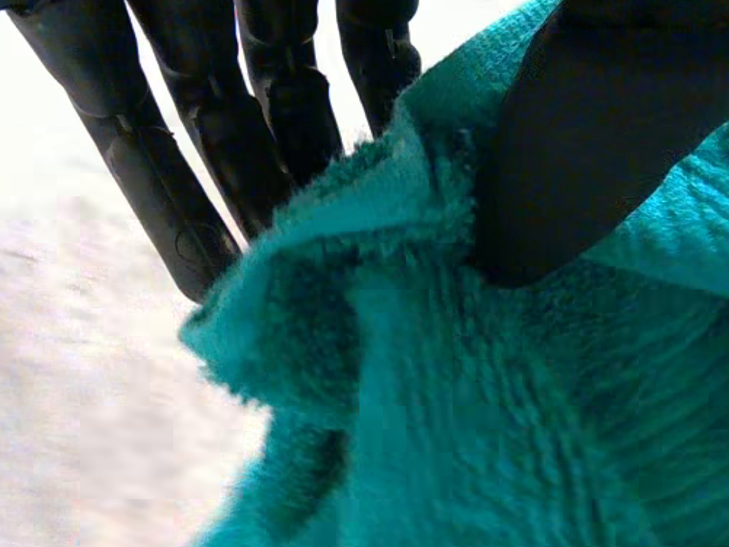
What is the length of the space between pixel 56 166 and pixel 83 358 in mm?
210

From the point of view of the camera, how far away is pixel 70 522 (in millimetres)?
520

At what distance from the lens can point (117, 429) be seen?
57.0 centimetres

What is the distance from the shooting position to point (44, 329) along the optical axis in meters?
0.557

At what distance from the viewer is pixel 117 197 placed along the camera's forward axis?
2.111 ft

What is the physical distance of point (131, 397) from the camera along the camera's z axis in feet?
1.929

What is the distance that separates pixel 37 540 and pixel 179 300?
272mm

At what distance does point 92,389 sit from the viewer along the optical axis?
0.567 m

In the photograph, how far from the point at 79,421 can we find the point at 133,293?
0.475ft

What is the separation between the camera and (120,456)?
0.564m

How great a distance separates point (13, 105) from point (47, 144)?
0.165ft

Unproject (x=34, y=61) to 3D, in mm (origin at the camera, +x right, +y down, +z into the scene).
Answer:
(-364, -233, 631)

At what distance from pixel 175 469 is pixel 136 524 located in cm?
6.4

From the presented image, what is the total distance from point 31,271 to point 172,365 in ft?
0.558

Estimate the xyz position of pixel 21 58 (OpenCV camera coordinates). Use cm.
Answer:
(-37.4, -23.3, 62.2)

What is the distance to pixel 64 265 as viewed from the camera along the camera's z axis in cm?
58.6

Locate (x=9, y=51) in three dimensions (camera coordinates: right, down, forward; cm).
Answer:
(-38.3, -23.9, 61.7)

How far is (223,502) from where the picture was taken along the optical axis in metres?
0.611
